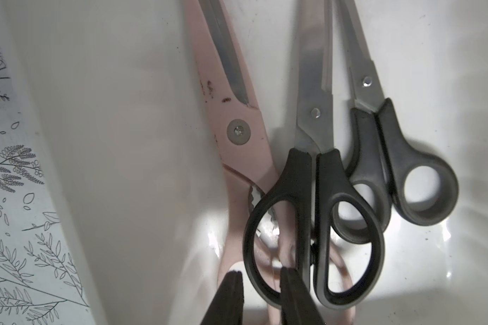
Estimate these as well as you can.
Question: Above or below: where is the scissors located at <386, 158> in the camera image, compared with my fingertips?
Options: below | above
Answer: above

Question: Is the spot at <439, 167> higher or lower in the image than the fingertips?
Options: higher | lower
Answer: higher

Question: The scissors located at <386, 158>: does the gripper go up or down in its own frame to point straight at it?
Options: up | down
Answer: up

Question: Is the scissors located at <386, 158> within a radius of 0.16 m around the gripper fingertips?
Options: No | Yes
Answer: Yes

